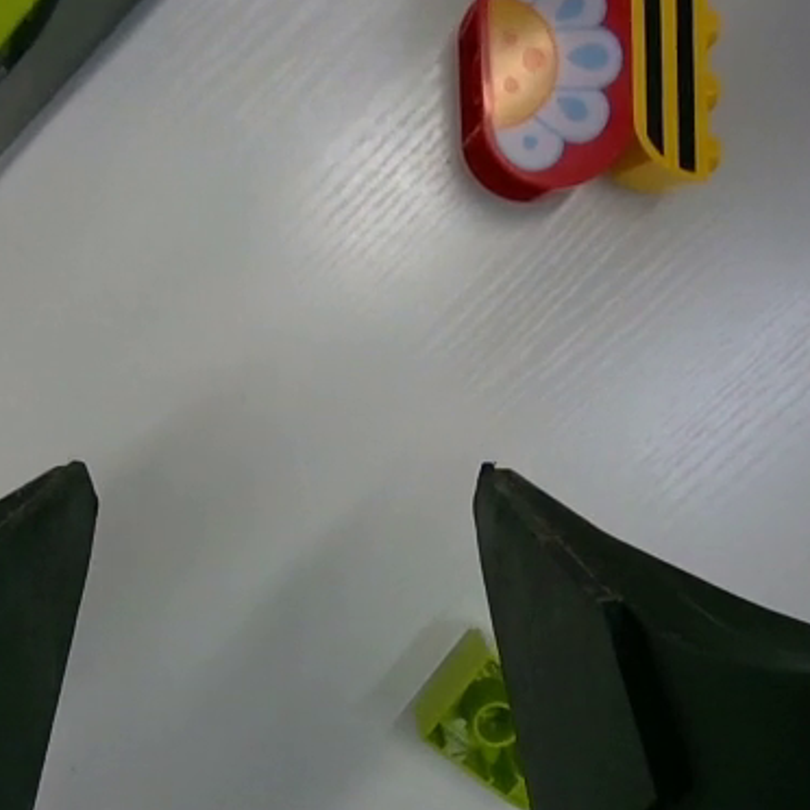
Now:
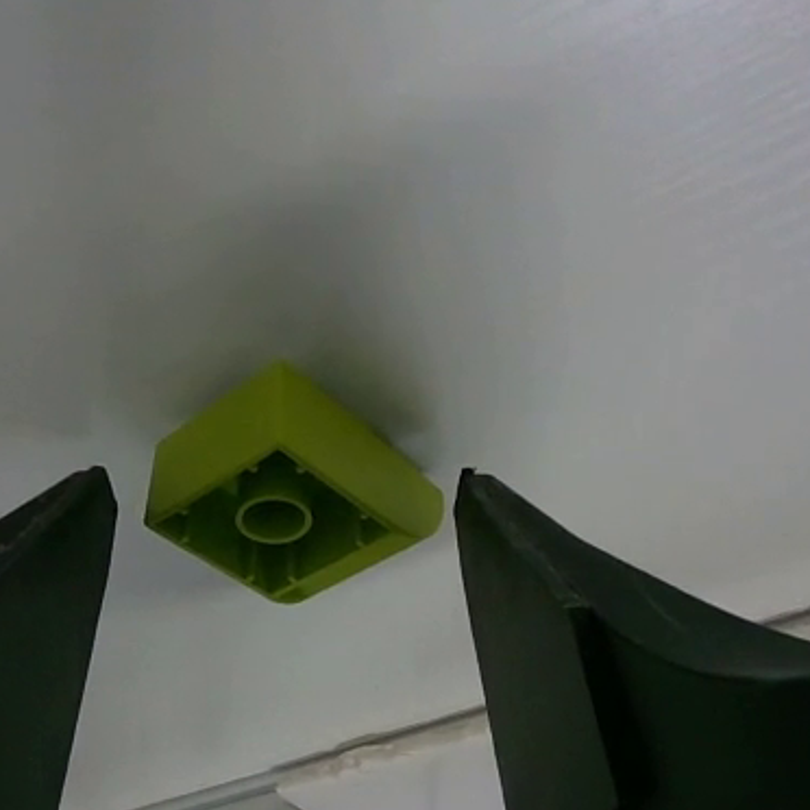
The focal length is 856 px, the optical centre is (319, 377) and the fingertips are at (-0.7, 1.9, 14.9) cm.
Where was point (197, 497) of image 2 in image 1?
[450, 710]
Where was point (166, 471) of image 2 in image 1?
[432, 695]
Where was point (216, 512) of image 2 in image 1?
[467, 730]
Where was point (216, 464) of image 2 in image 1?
[462, 682]
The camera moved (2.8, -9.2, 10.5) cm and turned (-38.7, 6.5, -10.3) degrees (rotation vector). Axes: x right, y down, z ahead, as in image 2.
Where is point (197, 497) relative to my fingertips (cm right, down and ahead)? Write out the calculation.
In image 1: (450, 710)
Lens distortion: small
With the camera's turn undone = (450, 710) rotated by (38.7, -6.5, 10.3) degrees = (340, 119)
Shift in y = 119 - 497 = -378 px
Pixels from centre = 119 - 377 = -258 px
Depth = (focal length · move down - pixels from centre · move ahead) / shift = (856 · (-9.2) - (-258) · 10.5) / (-378) = (-7875.2 - (-2709)) / (-378) = -5166.2 / (-378) = 13.7 cm
Right of the camera = (x - centre x) · depth / focal length = (197 - 319) · 13.7 / 856 = -2.0 cm
Down from the camera = (y - centre y) · depth / focal length = (497 - 377) · 13.7 / 856 = 1.9 cm
From the fingertips = (right, down, depth) - fingertips = (-2.0, 1.9, 13.7) - (-0.7, 1.9, 14.9) = (-1.3, 0.0, -1.2) cm
Between the fingers? yes
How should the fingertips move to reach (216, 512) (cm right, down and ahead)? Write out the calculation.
In image 1: (467, 730)
Lens distortion: small
With the camera's turn undone = (467, 730) rotated by (38.7, -6.5, 10.3) degrees = (351, 140)
Shift in y = 140 - 512 = -372 px
Pixels from centre = 140 - 377 = -237 px
Depth = (focal length · move down - pixels from centre · move ahead) / shift = (856 · (-9.2) - (-237) · 10.5) / (-372) = (-7875.2 - (-2488.5)) / (-372) = -5386.7 / (-372) = 14.5 cm
Right of the camera = (x - centre x) · depth / focal length = (216 - 319) · 14.5 / 856 = -1.7 cm
Down from the camera = (y - centre y) · depth / focal length = (512 - 377) · 14.5 / 856 = 2.3 cm
From the fingertips = (right, down, depth) - fingertips = (-1.7, 2.3, 14.5) - (-0.7, 1.9, 14.9) = (-1.0, 0.4, -0.4) cm
Between the fingers? yes
